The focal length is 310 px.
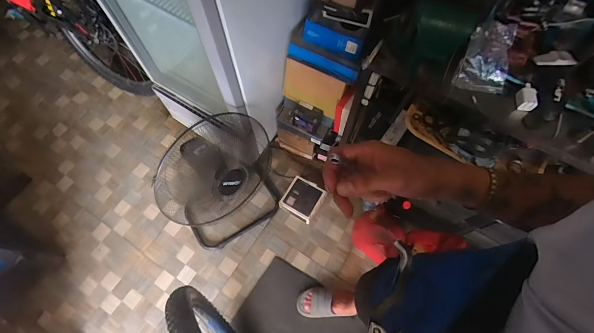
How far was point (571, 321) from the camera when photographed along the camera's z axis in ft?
0.686

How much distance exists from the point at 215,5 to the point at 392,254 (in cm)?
104.8

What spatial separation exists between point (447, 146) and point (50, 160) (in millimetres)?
1837

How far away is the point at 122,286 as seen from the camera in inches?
55.14

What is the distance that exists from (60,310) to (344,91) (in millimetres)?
1554

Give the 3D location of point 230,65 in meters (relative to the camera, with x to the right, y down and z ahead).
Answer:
(-0.199, -0.304, 0.929)

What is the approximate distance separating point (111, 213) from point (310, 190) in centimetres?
97.8

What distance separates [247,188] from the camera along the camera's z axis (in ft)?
5.023

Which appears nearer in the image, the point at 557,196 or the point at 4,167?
the point at 557,196

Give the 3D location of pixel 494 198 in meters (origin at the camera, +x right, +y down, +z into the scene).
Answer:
(0.235, 0.038, 0.369)

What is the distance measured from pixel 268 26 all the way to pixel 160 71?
51.6 centimetres

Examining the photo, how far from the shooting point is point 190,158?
1.215 meters

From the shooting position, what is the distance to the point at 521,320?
0.815 feet

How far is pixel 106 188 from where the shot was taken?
5.070ft

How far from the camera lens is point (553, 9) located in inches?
29.78

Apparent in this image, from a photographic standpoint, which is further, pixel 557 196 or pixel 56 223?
pixel 56 223

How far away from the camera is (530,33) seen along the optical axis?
774 mm

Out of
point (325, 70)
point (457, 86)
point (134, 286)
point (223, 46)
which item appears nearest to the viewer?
point (457, 86)

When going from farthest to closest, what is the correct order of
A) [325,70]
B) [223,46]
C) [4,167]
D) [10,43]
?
[10,43] → [4,167] → [325,70] → [223,46]

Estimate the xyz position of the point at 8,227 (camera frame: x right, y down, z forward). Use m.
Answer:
(-1.325, 0.281, 1.423)

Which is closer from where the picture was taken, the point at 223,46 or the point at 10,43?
the point at 223,46

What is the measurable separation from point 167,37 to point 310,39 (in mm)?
587

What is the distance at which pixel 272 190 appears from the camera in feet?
5.128
